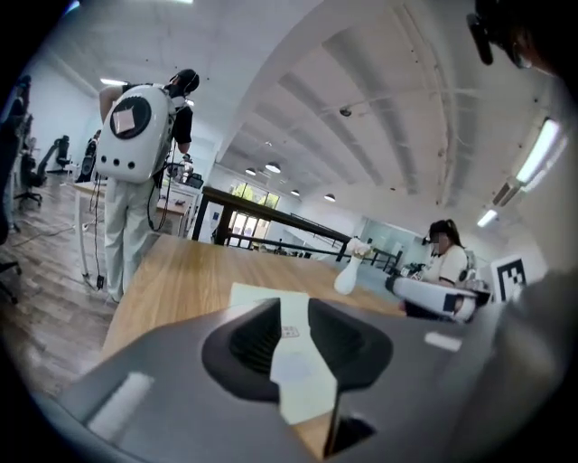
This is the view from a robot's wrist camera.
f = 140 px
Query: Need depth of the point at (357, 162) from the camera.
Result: 4.36 metres
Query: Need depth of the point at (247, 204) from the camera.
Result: 0.79 metres
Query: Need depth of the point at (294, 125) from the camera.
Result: 3.59 metres
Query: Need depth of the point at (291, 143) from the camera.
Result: 4.44 metres
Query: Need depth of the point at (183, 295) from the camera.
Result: 0.28 metres
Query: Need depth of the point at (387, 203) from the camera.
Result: 5.02 metres
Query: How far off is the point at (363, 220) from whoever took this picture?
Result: 5.67 metres
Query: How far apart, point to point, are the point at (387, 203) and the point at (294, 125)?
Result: 4.70 metres
